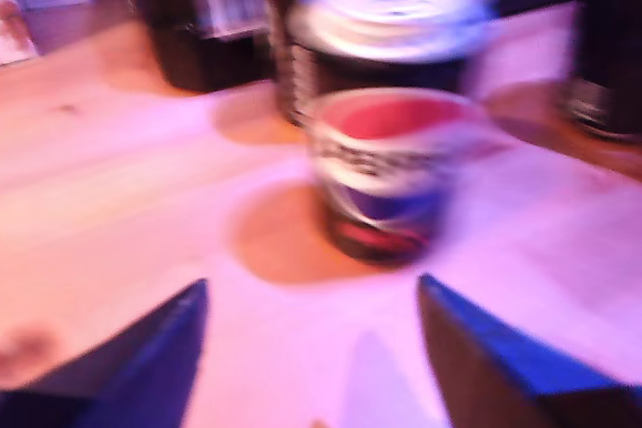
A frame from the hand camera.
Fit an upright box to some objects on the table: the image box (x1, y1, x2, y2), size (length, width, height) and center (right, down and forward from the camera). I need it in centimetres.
pepsi can: [309, 88, 472, 264]; [5.6, 1.3, 8.9]; [2.4, -1.0, 19.6] cm

